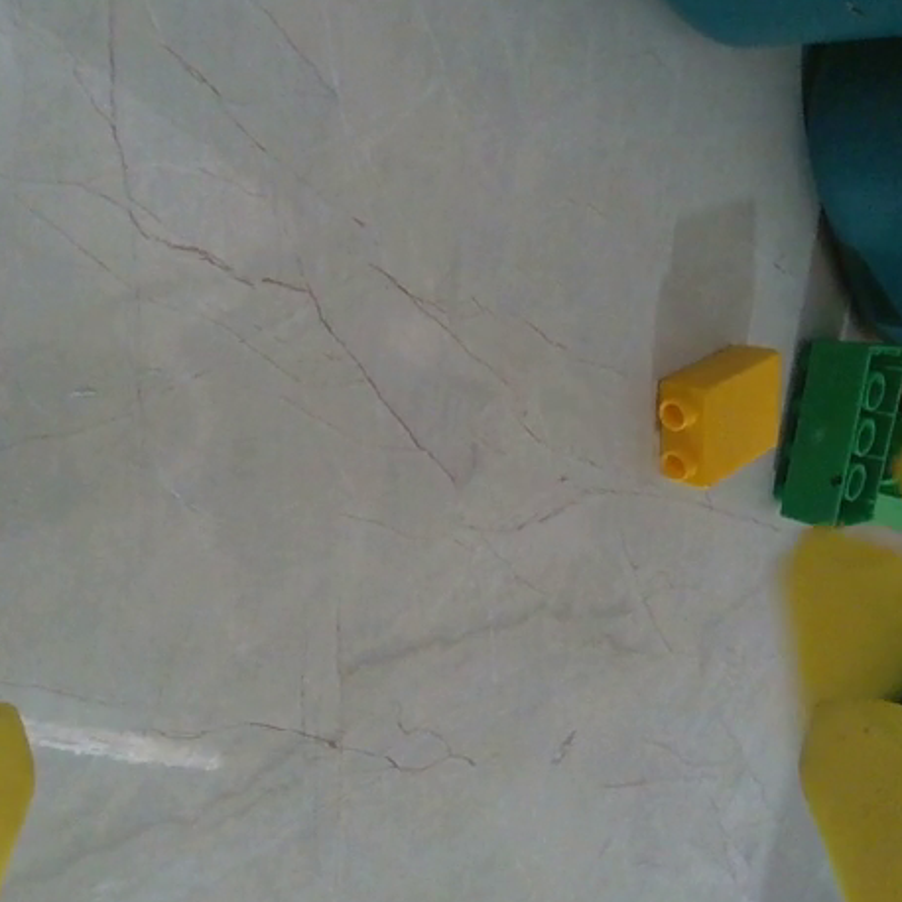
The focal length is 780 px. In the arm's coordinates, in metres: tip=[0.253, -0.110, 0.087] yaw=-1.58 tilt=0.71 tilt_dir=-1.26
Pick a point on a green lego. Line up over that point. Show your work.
Green lego: at (841, 416)
Where the gripper would land: (177, 566)
Error right in the image ≈ 0.212 m
Error up in the image ≈ 0.005 m
Image right, in the arm's axes = (cos(yaw), sin(yaw)) = (cos(-1.58), sin(-1.58)) = (-0.009, -1.000)
Image up, in the arm's axes = (-sin(yaw), cos(yaw)) = (1.000, -0.009)
Move = error right × image right + error up × image up = 0.212 × (-0.009, -1.000) + 0.005 × (1.000, -0.009) = (0.003, -0.212) m
New position = tip + move = (0.253, -0.110) + (0.003, -0.212) = (0.256, -0.322) m
Distance to move = √(0.003² + (-0.212)²) = 0.212 m
Lined up before moving (within 0.02 m)? 0.212 ≥ 0.02, so no
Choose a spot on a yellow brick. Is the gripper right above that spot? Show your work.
Yellow brick: at (719, 408)
Where the gripper would land: (177, 566)
Error right in the image ≈ 0.151 m
Error up in the image ≈ 0.014 m
Image right, in the arm's axes = (cos(yaw), sin(yaw)) = (cos(-1.58), sin(-1.58)) = (-0.009, -1.000)
Image up, in the arm's axes = (-sin(yaw), cos(yaw)) = (1.000, -0.009)
Move = error right × image right + error up × image up = 0.151 × (-0.009, -1.000) + 0.014 × (1.000, -0.009) = (0.013, -0.151) m
New position = tip + move = (0.253, -0.110) + (0.013, -0.151) = (0.266, -0.261) m
Distance to move = √(0.013² + (-0.151)²) = 0.152 m
Lined up (within 0.02 m)? 0.152 ≥ 0.02, so no
